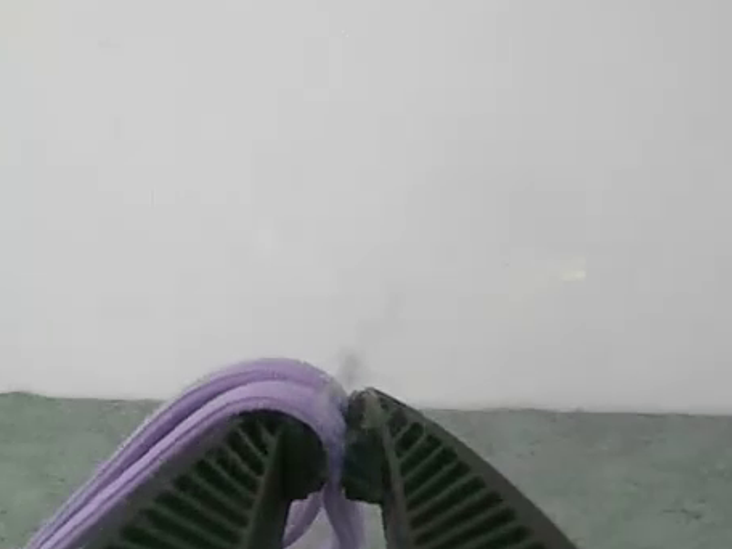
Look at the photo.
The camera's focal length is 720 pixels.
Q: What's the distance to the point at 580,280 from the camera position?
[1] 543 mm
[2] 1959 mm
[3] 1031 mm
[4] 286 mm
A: [1] 543 mm
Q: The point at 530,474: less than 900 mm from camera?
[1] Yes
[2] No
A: [1] Yes
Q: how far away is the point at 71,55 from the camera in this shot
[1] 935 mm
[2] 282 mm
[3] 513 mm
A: [3] 513 mm
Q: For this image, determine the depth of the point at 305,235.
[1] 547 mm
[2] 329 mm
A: [1] 547 mm
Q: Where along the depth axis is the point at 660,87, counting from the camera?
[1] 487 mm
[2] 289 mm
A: [1] 487 mm
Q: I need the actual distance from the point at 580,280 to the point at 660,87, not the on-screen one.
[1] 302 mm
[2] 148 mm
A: [2] 148 mm
